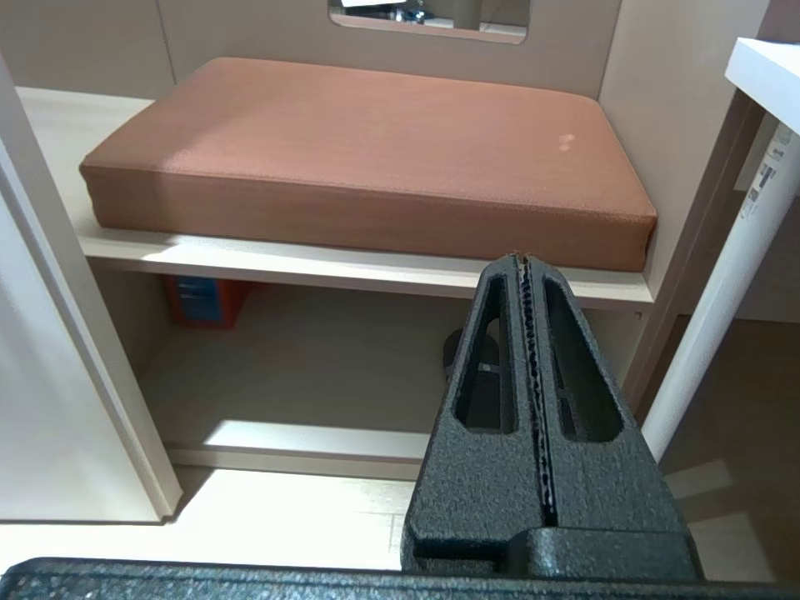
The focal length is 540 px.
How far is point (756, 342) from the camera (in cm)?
118.6
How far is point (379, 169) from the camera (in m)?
0.637
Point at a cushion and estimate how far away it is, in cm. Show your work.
Location: (366, 158)
Endpoints: (108, 137), (641, 183)
Size in pixels = sqrt((641 - 108)^2 + (183 - 137)^2) = 535 px
Actual size ≈ 65.1 cm
Distance = focal length * actual size / size in pixels = 540 * 65.1 / 535 = 65.7 cm
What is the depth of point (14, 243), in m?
0.493
